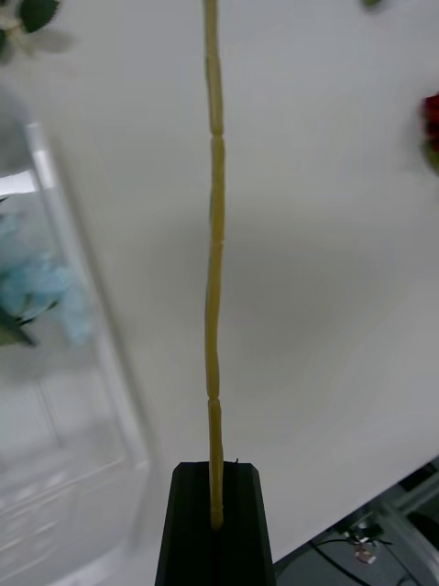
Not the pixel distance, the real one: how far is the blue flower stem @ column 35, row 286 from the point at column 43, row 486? around 17.9 cm
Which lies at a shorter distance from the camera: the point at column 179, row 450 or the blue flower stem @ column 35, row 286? the blue flower stem @ column 35, row 286
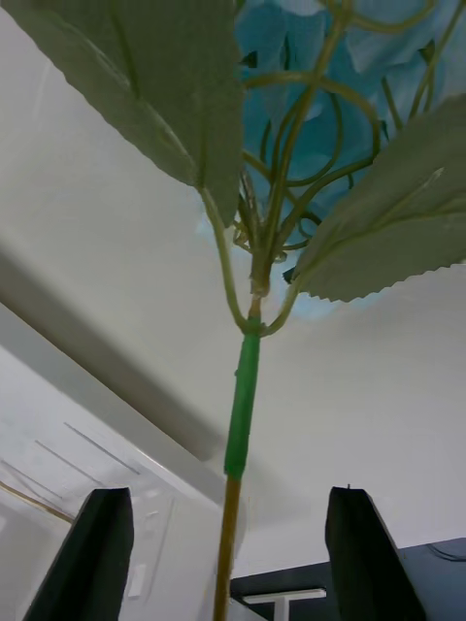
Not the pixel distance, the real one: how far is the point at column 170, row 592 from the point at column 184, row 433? around 10.2 cm
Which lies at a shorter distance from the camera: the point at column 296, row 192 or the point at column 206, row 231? the point at column 296, row 192
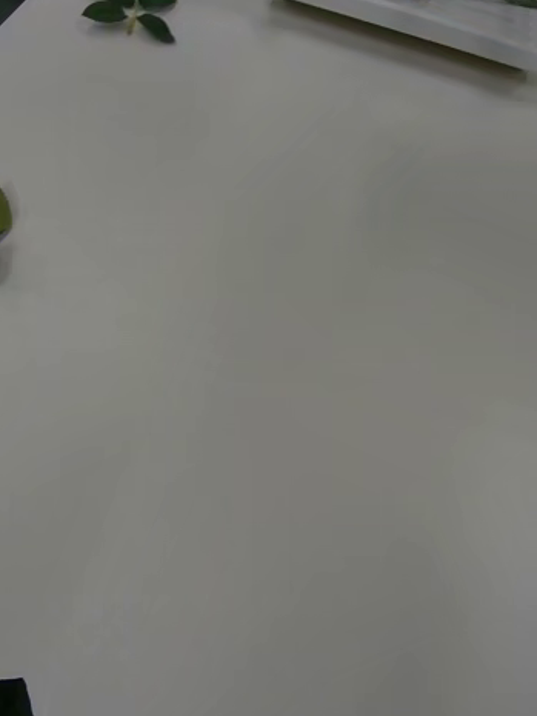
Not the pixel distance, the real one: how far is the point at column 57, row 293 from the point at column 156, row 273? around 7.2 cm
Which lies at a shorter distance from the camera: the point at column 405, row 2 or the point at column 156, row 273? the point at column 156, row 273
